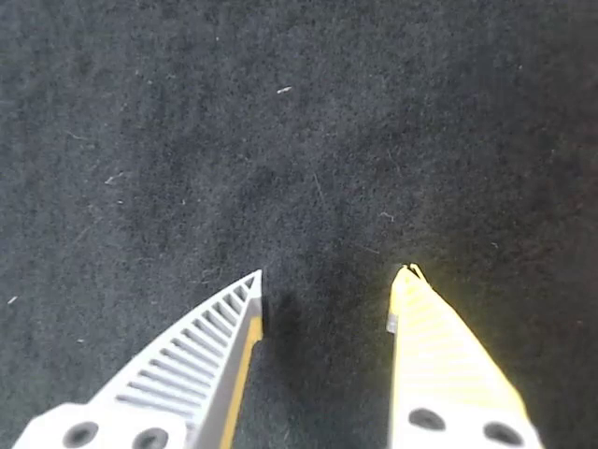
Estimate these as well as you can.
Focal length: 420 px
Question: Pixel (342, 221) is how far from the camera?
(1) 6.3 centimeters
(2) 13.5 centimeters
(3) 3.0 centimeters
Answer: 2

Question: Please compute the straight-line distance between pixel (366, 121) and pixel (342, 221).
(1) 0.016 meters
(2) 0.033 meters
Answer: 2

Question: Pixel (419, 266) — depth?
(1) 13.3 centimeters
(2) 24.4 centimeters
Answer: 1

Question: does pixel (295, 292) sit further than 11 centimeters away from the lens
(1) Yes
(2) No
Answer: 1

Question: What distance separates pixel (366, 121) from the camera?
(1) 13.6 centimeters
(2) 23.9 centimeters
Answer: 1

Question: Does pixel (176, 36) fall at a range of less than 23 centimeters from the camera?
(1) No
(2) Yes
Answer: 2

